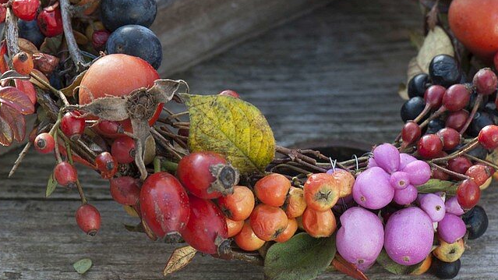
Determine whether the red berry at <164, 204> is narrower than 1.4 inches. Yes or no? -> yes
